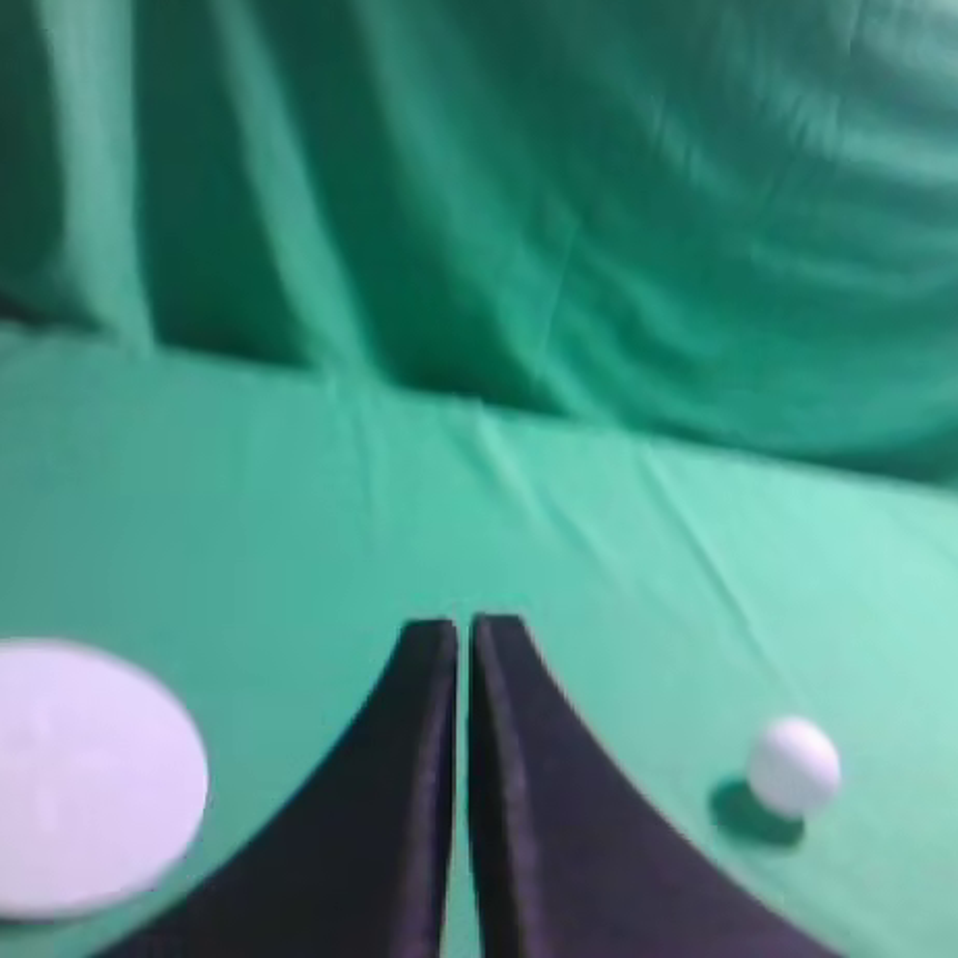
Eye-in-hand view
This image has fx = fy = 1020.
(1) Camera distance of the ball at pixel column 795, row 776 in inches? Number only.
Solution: 17.2
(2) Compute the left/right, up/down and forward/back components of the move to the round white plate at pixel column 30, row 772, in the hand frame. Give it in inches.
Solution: 6.0 to the left, then 6.7 down, then 7.5 forward
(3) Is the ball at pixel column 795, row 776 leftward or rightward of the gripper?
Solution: right
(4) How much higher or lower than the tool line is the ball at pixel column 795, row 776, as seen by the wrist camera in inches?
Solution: 8.8 down
